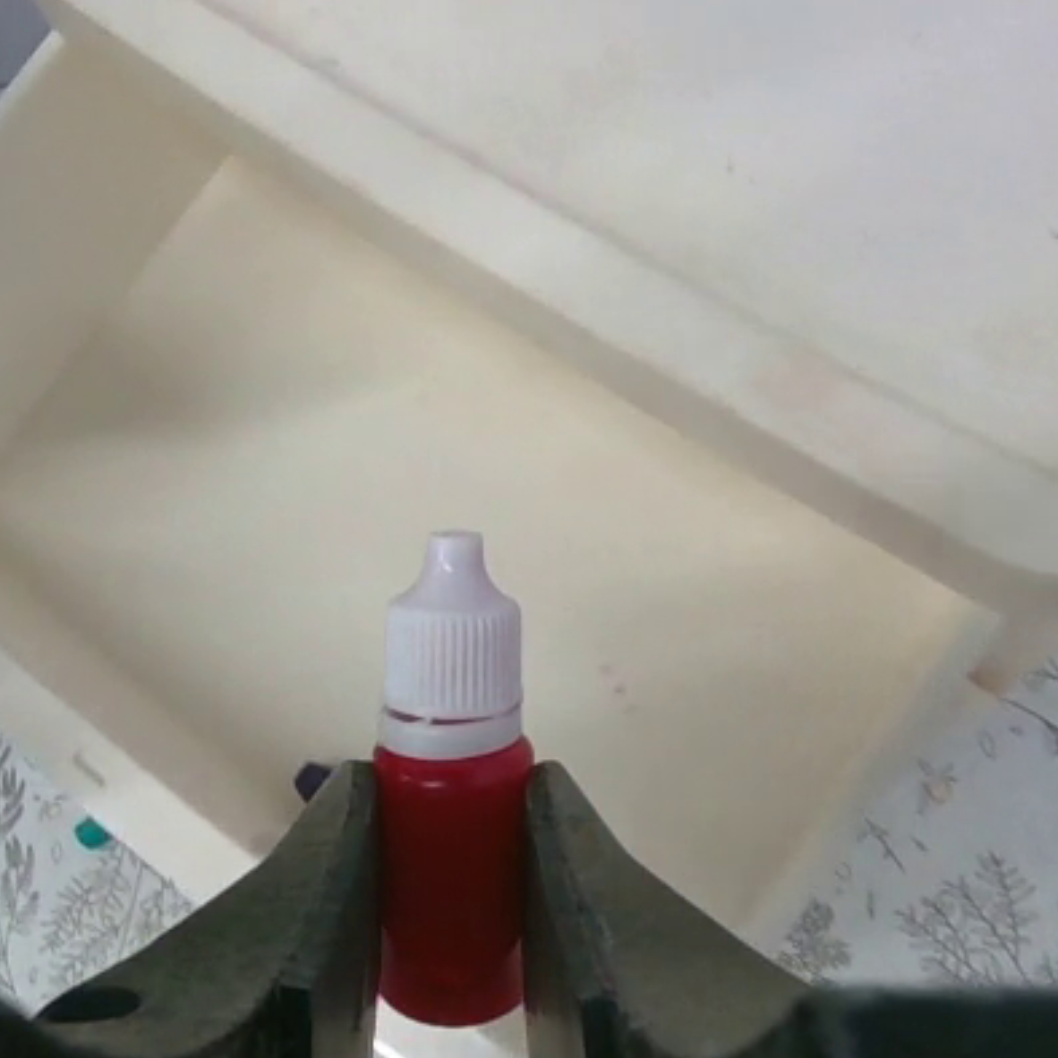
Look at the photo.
**Check the length of the red bottle. Tell me briefly.**
close to 5.7 cm

**Determine whether the red bottle is wider than 3.5 cm.**
No.

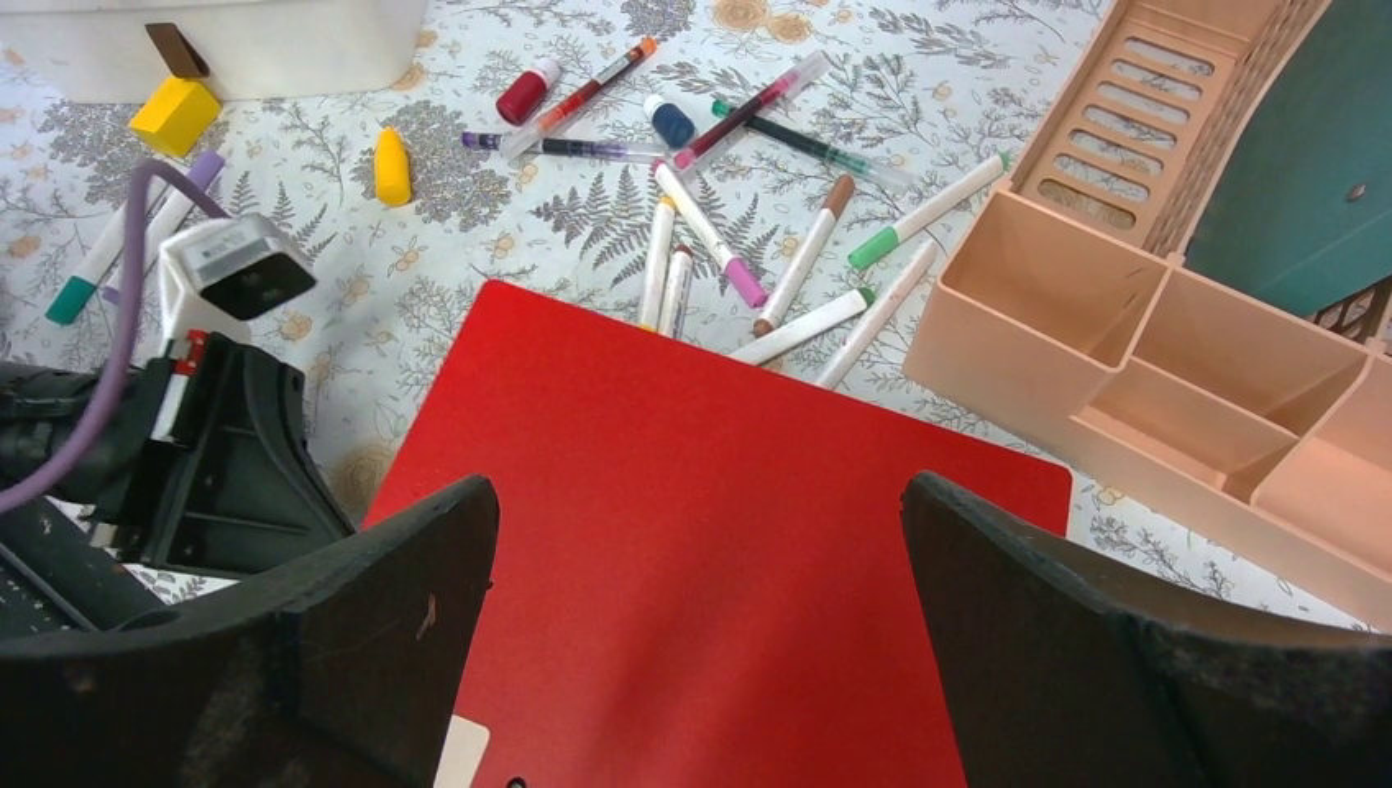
**Check the length of the yellow block @ [176, 115]. Tell me briefly.**
close to 5.6 cm

